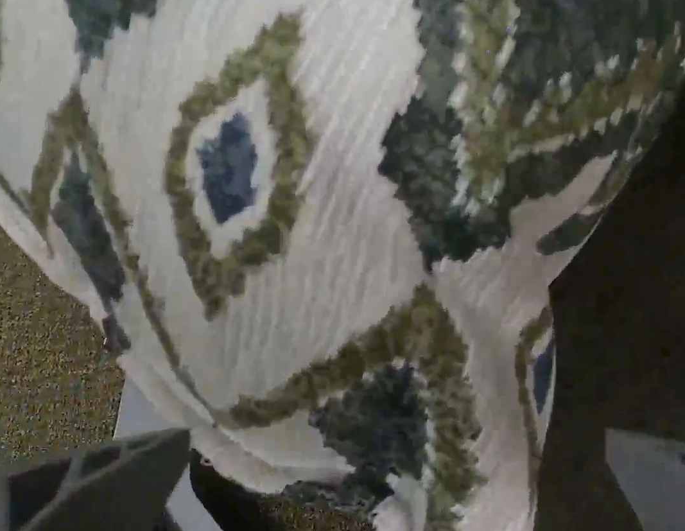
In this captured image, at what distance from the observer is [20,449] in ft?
2.721

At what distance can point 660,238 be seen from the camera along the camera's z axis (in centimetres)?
22.3

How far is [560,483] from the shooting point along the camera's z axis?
0.218 metres

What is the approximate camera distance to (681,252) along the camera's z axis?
0.715 feet

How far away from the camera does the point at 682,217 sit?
224 millimetres

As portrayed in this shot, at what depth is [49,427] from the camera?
0.841 metres

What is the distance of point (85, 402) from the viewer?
850 mm

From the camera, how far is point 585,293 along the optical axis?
0.224 metres

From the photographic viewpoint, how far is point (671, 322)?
208 millimetres
